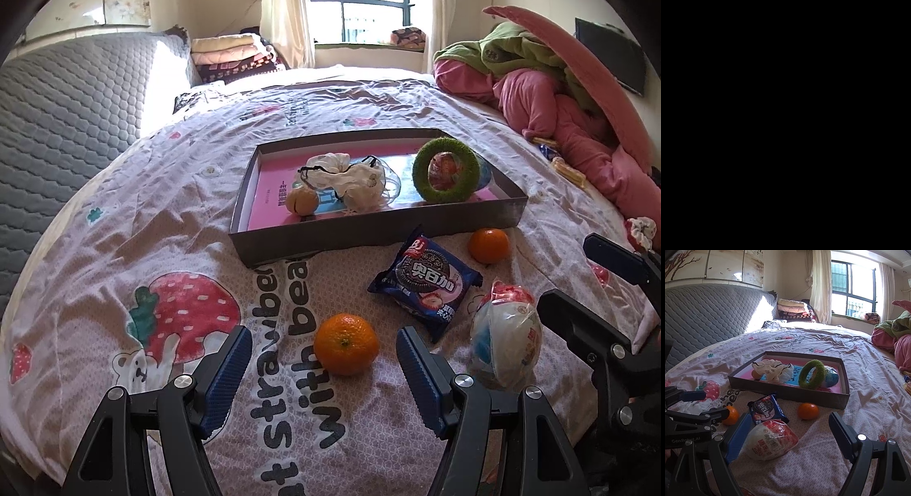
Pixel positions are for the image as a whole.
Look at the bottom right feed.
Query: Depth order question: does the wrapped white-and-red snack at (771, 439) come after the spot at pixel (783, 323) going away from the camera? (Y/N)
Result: N
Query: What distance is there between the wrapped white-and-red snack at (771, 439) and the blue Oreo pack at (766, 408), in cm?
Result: 8.3 centimetres
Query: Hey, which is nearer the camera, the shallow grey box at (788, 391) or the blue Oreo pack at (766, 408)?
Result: The blue Oreo pack
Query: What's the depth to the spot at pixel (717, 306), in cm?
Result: 71.5 centimetres
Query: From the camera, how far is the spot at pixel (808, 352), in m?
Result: 0.528 metres
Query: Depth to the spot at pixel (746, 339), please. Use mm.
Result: 730 millimetres
